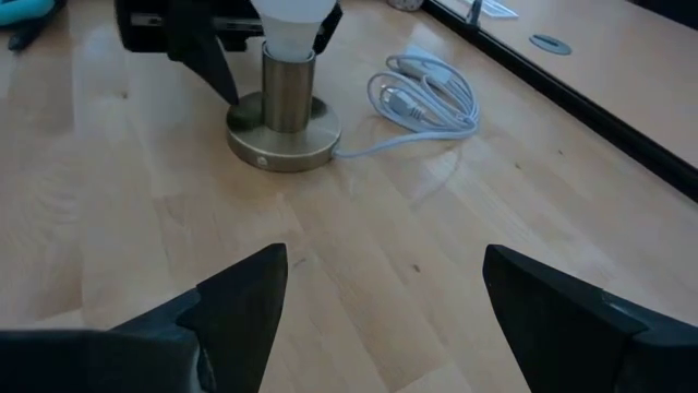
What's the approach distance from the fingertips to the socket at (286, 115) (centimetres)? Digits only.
18.6
